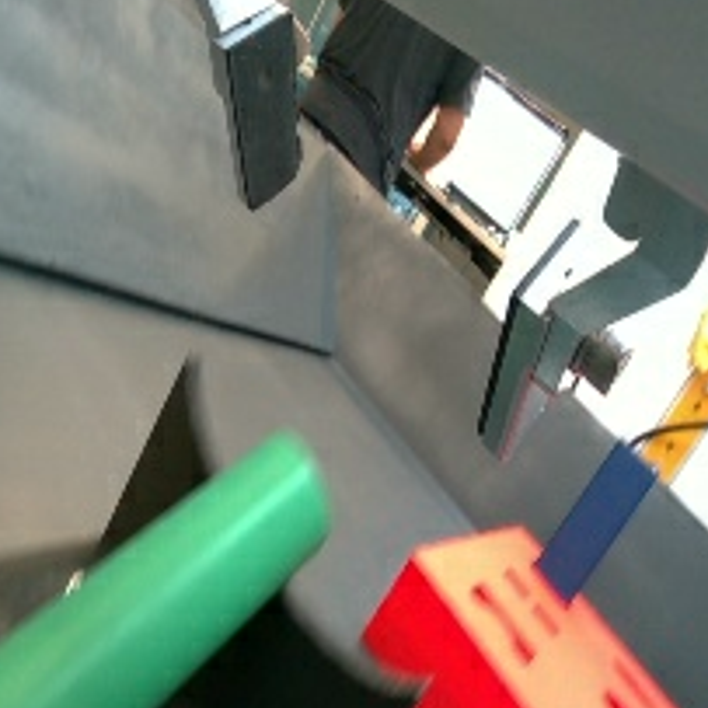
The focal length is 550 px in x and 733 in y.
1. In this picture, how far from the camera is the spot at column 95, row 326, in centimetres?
The depth is 33.6 centimetres.
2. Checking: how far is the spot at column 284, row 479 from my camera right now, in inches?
Around 6.3 inches.
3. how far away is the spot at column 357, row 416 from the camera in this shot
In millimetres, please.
Roughly 560 millimetres from the viewpoint.
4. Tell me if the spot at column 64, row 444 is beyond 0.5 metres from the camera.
No
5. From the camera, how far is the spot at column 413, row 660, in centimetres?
It's about 27.9 centimetres away.
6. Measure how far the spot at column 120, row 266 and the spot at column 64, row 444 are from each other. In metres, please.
Roughly 0.158 metres.
